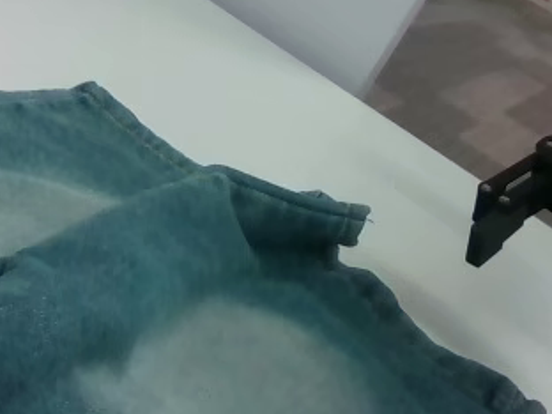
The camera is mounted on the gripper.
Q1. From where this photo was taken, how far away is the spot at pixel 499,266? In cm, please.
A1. 72.1 centimeters

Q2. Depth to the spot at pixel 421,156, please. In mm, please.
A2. 854 millimeters

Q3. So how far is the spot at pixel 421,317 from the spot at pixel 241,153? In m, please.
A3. 0.154 meters

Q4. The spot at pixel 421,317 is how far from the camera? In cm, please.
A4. 58.5 centimeters

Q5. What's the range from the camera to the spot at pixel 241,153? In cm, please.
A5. 66.0 centimeters

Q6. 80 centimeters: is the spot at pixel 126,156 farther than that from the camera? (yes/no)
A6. no

